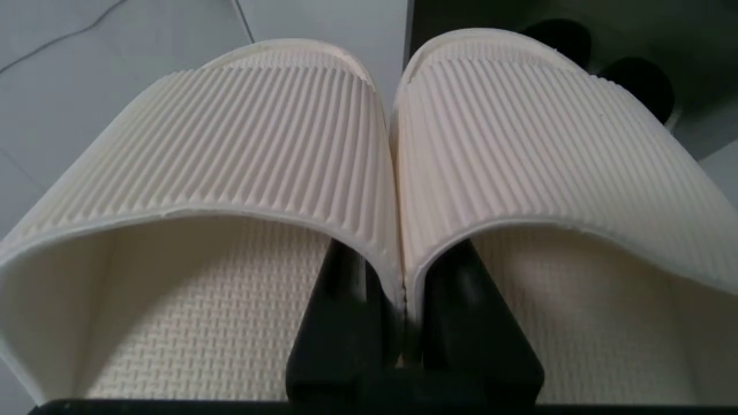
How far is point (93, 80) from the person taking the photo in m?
1.07

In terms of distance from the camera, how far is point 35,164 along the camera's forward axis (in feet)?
3.25

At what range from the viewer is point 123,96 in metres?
1.04

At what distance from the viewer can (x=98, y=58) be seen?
1097mm

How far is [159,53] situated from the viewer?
1.09 meters

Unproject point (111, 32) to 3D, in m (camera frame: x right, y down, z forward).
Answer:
(-0.772, -0.521, 1.131)

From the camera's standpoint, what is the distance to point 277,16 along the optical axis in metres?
0.49

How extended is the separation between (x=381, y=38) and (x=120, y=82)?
98.8 centimetres

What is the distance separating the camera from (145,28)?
44.41 inches

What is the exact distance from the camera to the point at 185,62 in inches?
41.97

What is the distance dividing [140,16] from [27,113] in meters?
0.42

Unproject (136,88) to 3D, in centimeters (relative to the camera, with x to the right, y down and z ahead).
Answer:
(-64.2, -32.7, 104.5)

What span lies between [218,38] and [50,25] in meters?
0.55

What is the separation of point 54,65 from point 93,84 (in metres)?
0.16

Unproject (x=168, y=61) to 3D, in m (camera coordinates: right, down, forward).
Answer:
(-0.567, -0.411, 1.072)

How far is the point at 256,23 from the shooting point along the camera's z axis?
535mm

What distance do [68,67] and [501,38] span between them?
1.35 metres
